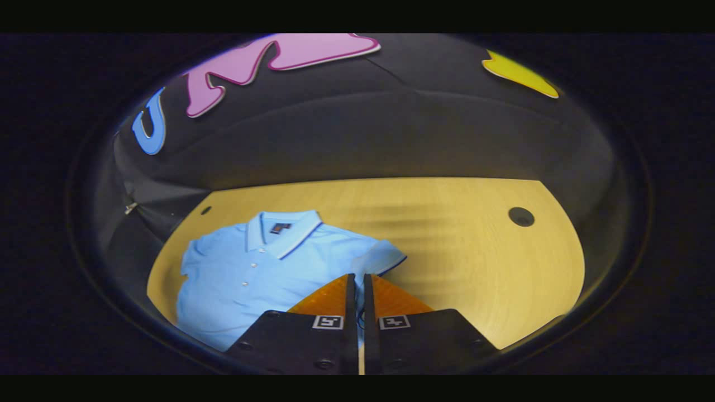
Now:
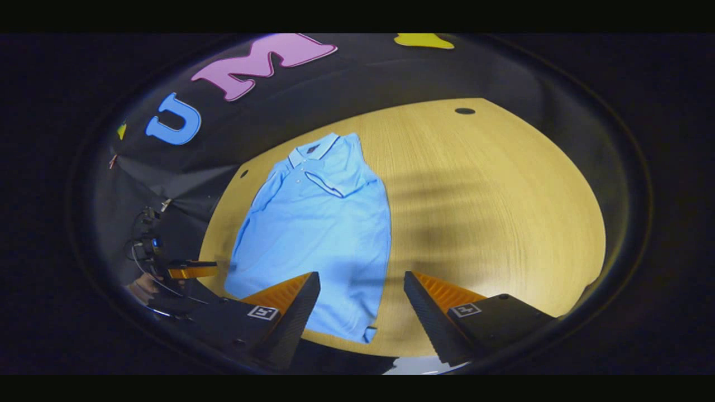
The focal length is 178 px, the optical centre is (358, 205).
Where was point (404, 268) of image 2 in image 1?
out of view
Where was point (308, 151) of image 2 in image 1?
[274, 228]
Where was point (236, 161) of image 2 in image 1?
[206, 187]
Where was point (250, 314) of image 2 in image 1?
on the gripper
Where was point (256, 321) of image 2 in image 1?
on the gripper
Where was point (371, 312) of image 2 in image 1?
out of view
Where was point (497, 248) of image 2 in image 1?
out of view
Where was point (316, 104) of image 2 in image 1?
[308, 151]
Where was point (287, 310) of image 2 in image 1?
on the gripper
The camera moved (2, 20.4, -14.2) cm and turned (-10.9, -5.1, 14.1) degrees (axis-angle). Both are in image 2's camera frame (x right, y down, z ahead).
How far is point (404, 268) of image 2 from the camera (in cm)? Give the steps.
Same point in image 1: out of view, so can't triangulate
Depth ≈ 22.5 cm
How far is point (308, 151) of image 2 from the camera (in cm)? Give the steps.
Same point in image 1: (274, 228)
Lens distortion: too large to triangulate
Depth ≈ 50.3 cm
